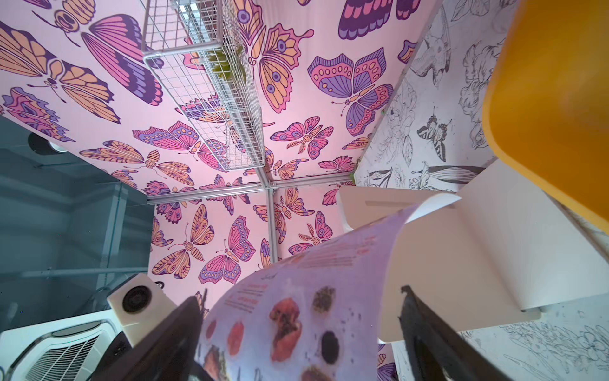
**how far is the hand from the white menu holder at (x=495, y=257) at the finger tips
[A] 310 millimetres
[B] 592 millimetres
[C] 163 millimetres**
[A]

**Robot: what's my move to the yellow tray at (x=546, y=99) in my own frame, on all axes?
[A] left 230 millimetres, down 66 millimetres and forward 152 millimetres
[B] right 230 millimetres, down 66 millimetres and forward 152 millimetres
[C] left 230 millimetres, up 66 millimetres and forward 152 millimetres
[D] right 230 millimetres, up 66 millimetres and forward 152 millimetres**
[D]

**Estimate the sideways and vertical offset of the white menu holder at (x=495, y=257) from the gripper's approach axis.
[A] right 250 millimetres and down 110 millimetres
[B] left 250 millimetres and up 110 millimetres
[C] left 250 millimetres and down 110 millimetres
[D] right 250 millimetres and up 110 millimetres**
[A]

